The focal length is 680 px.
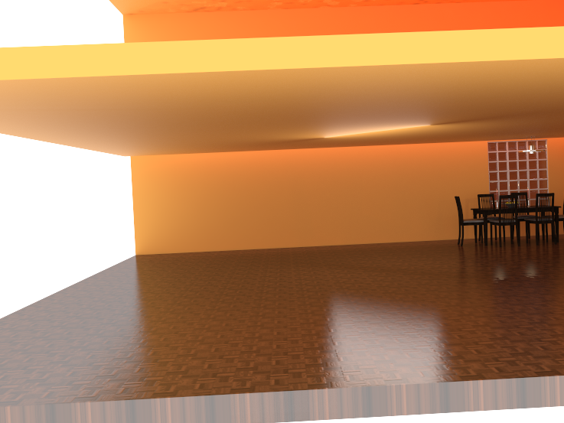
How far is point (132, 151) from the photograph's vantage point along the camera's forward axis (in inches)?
399

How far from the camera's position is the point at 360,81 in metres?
4.12

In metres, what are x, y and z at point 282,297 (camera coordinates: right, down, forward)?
(0.00, 0.85, 6.67)

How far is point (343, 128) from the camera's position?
7.68 metres

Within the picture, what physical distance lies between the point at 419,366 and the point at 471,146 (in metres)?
8.64

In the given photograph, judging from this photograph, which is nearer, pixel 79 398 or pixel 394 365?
pixel 79 398

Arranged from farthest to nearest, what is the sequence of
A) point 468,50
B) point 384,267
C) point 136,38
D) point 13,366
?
point 136,38, point 384,267, point 13,366, point 468,50

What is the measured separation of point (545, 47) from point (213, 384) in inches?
102

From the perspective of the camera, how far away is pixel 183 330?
17.6 feet

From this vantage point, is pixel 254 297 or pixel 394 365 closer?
pixel 394 365

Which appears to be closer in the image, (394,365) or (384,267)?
(394,365)

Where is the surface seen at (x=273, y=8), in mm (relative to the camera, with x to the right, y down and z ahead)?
(-145, -3539, 11825)

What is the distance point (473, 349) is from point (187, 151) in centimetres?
743

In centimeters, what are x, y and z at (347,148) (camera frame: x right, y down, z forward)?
(117, -111, 1197)

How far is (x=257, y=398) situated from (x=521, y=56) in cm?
231

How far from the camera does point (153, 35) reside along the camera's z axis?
11.9 metres

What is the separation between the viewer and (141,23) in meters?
11.9

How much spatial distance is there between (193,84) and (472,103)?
267 centimetres

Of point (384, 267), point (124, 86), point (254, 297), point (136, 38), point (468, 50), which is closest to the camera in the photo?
point (468, 50)

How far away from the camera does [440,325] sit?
505cm

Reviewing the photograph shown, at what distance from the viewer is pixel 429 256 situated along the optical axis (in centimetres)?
956

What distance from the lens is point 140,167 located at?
1199 centimetres

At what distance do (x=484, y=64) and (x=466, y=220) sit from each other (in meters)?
7.42
